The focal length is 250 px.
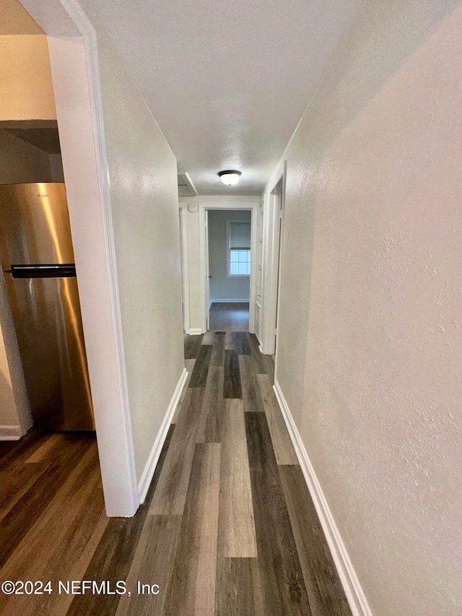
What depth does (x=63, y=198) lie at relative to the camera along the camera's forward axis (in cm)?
154

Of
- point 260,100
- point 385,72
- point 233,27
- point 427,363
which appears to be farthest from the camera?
point 260,100

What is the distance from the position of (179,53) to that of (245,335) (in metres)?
3.63

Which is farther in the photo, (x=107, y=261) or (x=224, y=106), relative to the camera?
(x=224, y=106)

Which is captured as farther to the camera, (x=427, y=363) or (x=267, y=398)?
(x=267, y=398)

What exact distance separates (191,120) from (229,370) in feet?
8.01

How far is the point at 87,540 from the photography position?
4.00 feet

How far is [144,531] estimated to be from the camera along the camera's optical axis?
1.26 m

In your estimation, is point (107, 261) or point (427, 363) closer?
point (427, 363)

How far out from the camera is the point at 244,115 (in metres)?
1.65

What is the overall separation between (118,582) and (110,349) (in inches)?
39.0

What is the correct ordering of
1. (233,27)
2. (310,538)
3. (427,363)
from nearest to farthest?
1. (427,363)
2. (233,27)
3. (310,538)

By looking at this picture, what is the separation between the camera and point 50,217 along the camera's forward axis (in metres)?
1.57

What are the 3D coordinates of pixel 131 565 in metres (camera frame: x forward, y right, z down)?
(1.12, -0.45, 1.16)

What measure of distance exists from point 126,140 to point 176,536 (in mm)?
1983

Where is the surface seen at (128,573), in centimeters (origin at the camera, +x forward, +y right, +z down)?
(109, -45, 117)

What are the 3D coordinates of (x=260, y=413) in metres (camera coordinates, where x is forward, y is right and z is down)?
(2.21, 0.26, 0.94)

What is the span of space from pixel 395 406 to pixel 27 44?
6.86 feet

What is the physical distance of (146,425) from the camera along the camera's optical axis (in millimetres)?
1547

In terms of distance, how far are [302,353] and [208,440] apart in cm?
98

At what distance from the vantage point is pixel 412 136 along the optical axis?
0.69 metres

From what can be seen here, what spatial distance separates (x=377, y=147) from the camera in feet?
2.76

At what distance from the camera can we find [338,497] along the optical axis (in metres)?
1.14
